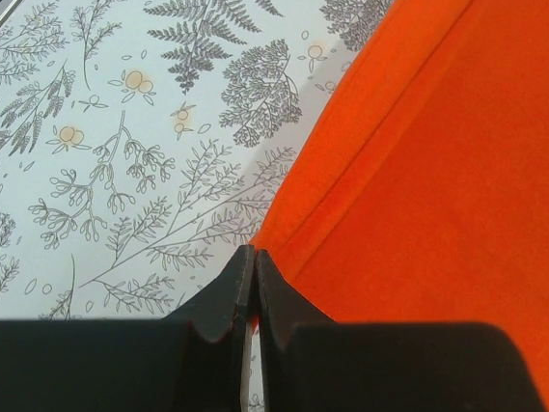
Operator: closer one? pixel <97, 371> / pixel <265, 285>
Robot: pixel <97, 371>
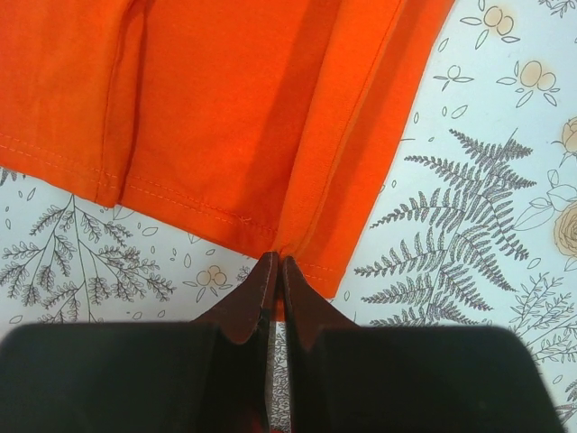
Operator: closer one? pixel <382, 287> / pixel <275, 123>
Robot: pixel <275, 123>
